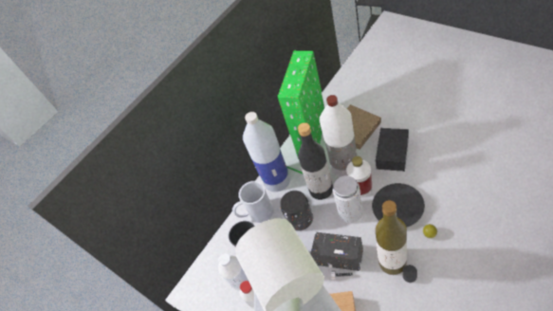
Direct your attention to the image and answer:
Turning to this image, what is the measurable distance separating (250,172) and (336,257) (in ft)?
2.77

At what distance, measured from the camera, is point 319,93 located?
148.0 cm

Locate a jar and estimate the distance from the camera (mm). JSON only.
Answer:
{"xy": [297, 210], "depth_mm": 1290}

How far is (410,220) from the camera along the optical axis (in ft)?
4.24

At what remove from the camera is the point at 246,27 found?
5.376 feet

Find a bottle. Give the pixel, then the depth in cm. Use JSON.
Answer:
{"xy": [231, 270], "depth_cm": 122.3}

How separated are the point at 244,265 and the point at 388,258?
2.158ft

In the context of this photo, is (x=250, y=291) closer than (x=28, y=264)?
Yes

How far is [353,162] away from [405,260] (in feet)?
0.98

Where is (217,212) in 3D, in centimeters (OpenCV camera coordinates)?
(-23.1, 22.9, 189.5)

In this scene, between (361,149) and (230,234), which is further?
(361,149)

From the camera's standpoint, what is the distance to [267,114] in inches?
76.55

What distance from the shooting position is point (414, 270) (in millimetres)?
1189

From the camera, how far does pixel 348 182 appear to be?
4.099 ft

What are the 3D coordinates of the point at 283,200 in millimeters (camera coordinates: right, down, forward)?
(20, 127, 1319)

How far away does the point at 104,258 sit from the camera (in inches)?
58.29

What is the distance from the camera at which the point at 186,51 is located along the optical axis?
1.47 meters

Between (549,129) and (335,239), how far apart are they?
0.76 meters

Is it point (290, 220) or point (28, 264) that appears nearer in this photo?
point (290, 220)
